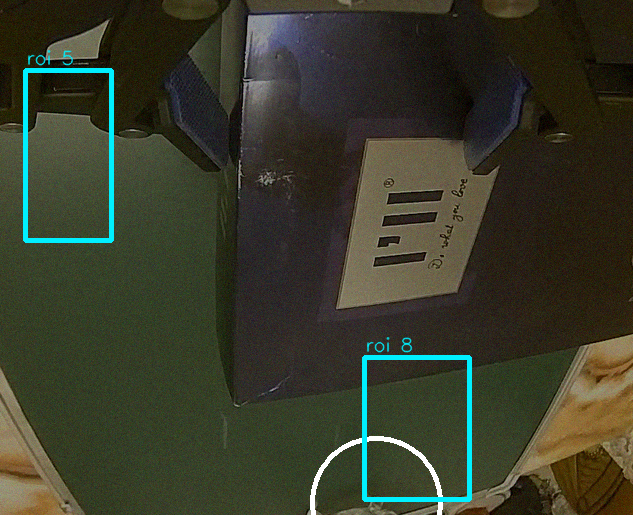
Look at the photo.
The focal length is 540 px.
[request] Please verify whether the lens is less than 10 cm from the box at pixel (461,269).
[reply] no
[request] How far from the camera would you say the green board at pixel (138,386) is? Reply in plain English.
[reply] The depth is 39.2 cm.
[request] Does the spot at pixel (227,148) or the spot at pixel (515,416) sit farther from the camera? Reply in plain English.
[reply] The spot at pixel (515,416) is further.
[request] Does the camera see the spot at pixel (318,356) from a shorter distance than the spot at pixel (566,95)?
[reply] no
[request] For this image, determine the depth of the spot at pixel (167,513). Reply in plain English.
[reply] It's 51.6 cm away.
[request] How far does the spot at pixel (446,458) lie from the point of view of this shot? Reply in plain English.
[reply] Maybe 59.8 cm.
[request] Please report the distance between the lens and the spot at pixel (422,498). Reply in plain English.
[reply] Its depth is about 65.4 cm.
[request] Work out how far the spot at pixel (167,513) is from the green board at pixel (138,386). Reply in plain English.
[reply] About 21.2 cm apart.
